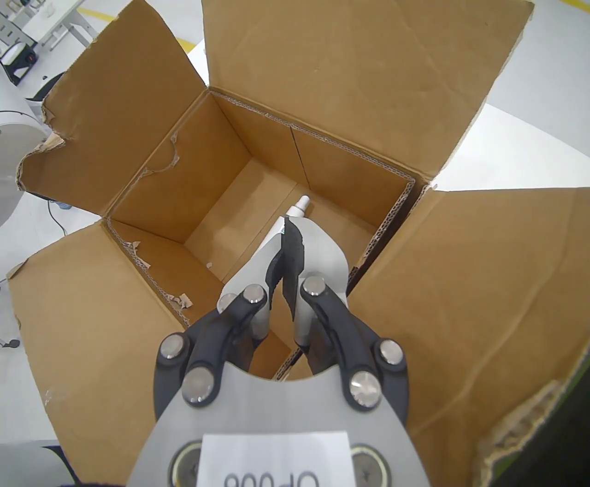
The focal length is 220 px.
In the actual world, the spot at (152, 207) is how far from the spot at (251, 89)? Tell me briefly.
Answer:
Roughly 21.5 cm.
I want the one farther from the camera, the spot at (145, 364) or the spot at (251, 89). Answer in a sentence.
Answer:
I think the spot at (251, 89).
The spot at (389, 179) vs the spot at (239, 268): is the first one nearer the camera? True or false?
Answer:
True
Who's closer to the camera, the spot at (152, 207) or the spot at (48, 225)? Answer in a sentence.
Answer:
The spot at (152, 207) is nearer.
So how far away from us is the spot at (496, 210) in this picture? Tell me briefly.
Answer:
Roughly 11.9 cm.
